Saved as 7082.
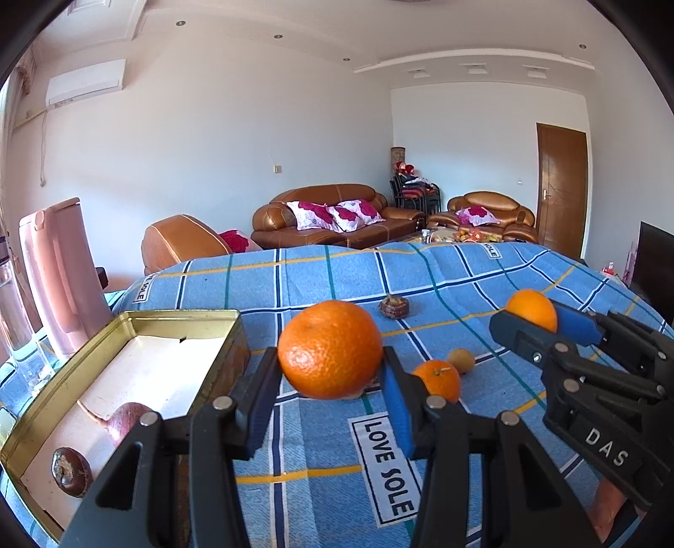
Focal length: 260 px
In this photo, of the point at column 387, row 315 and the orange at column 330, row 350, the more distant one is the point at column 387, row 315.
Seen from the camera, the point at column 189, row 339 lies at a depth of 284 mm.
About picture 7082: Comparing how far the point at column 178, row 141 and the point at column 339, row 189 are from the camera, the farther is the point at column 339, row 189.
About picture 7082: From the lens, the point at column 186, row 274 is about 368 mm away.
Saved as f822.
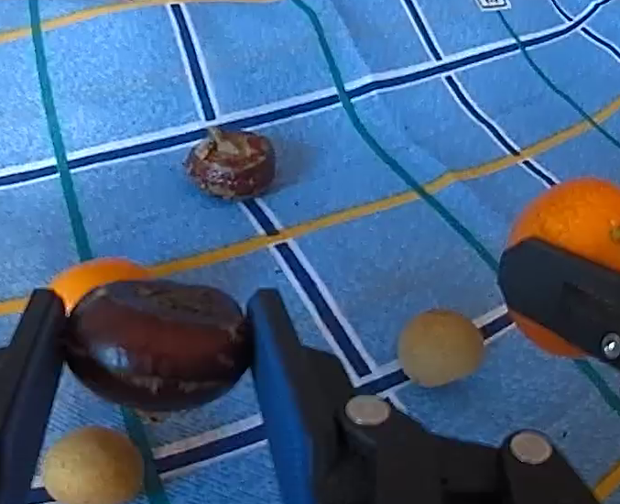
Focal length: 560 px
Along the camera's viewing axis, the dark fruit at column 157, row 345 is 101 mm out.
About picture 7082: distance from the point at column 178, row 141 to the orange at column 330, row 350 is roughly 2616 mm
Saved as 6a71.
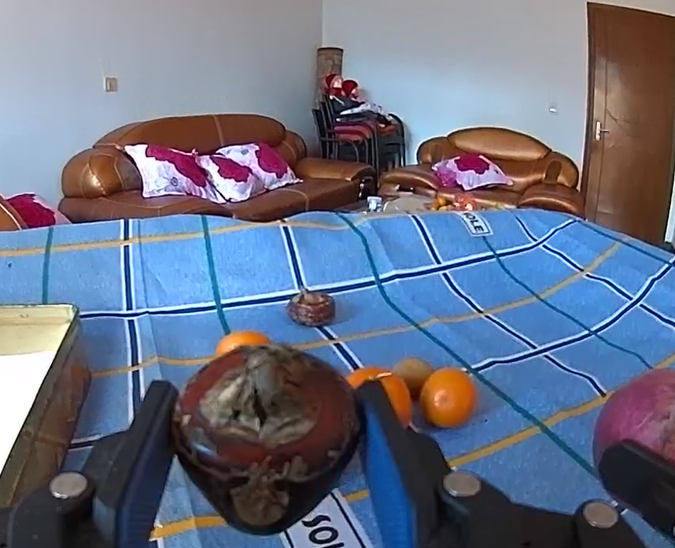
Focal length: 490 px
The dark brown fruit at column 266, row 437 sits 95 mm from the camera.
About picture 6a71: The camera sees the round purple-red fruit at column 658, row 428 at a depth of 120 mm.
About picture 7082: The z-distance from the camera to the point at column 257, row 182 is 2553 mm.
